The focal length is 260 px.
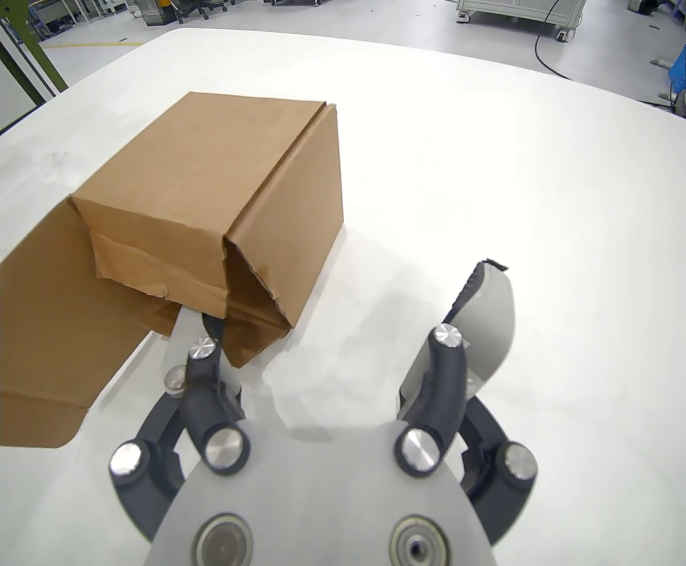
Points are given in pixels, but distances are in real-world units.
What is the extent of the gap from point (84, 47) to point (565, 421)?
4.801m

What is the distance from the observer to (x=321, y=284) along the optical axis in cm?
14.9

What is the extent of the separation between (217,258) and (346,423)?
0.298 feet

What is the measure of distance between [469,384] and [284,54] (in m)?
0.395

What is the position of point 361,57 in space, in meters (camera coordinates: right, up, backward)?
(0.037, 0.246, -0.281)

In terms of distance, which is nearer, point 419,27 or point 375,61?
point 375,61

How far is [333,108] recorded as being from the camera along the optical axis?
10.4 centimetres

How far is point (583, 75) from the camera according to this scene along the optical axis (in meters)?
1.390

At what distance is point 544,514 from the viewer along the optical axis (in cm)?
8.7

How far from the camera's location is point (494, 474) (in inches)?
2.36

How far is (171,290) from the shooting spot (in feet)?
0.300

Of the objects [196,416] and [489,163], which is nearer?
[196,416]

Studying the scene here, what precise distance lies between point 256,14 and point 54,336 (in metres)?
3.833

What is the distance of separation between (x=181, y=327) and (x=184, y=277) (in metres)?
0.021

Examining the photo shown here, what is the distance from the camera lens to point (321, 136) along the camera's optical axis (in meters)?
0.103

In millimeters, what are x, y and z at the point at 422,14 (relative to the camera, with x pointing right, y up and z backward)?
(851, 2337, -2131)

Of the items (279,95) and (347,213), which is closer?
(347,213)

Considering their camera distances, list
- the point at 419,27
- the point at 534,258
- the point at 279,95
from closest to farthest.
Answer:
the point at 534,258
the point at 279,95
the point at 419,27

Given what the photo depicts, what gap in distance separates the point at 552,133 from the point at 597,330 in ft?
0.535

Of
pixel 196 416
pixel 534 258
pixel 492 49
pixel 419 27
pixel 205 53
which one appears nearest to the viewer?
pixel 196 416

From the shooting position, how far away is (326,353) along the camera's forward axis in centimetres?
13.0

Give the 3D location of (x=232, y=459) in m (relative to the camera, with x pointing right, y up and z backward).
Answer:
(-0.021, -0.040, -0.054)

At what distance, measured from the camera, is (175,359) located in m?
0.086
